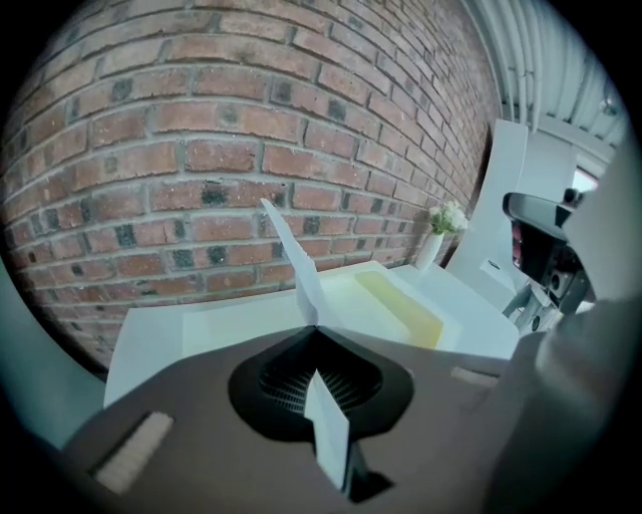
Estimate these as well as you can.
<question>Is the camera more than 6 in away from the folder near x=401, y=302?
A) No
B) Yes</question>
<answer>B</answer>
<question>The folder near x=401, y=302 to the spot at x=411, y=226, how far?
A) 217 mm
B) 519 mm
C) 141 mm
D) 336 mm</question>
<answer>D</answer>
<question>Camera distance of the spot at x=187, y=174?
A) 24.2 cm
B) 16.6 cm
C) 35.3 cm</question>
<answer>B</answer>
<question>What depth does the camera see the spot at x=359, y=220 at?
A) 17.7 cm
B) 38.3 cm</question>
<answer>B</answer>
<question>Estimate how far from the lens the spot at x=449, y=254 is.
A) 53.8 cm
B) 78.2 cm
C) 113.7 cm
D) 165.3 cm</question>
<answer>C</answer>
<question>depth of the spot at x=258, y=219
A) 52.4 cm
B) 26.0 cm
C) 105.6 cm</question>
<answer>B</answer>
